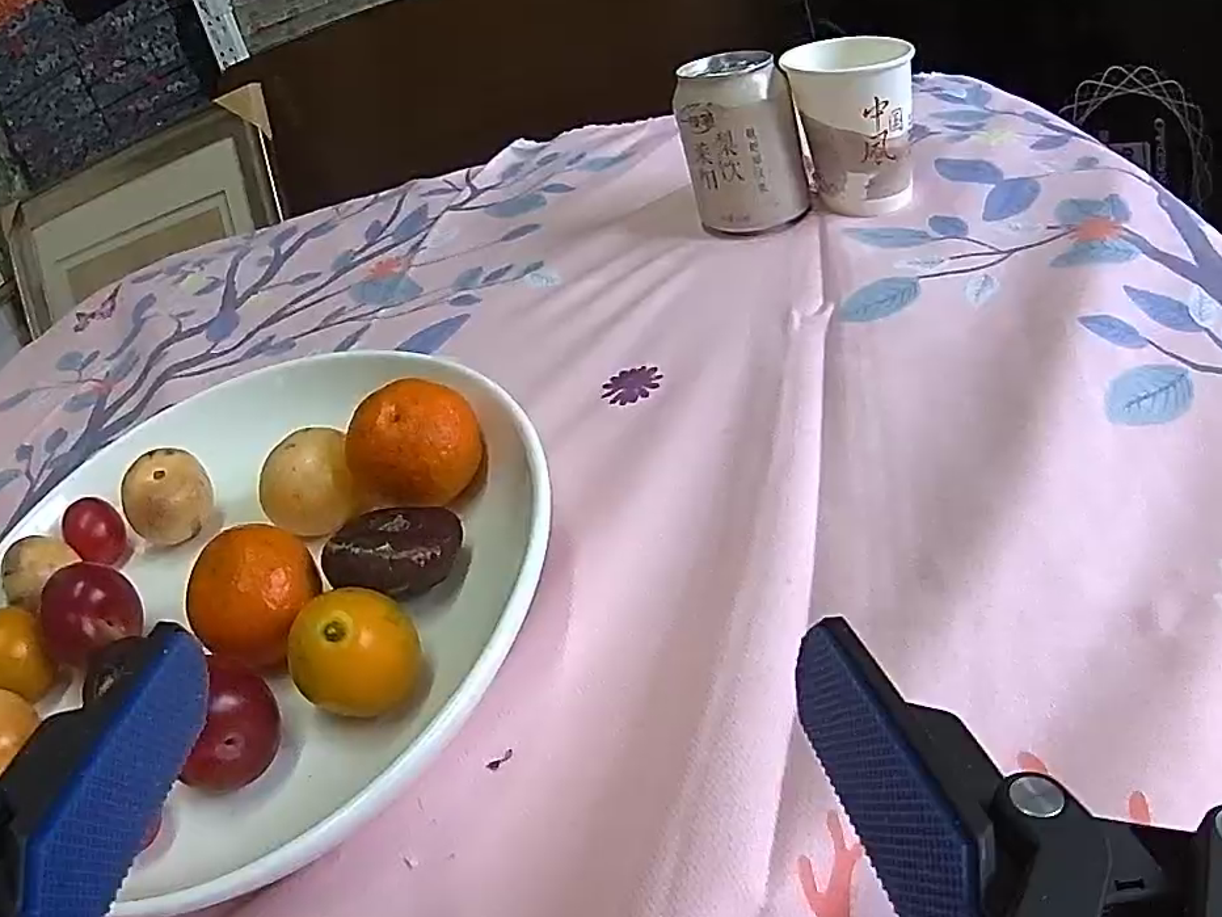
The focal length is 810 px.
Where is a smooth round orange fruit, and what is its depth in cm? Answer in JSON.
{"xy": [416, 442], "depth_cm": 26.5}
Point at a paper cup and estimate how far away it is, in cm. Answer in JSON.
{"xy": [852, 87], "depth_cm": 34.3}
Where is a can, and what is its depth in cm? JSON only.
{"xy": [736, 117], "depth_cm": 37.8}
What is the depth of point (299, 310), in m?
0.53
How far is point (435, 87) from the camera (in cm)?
117.2
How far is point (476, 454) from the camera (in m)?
0.27
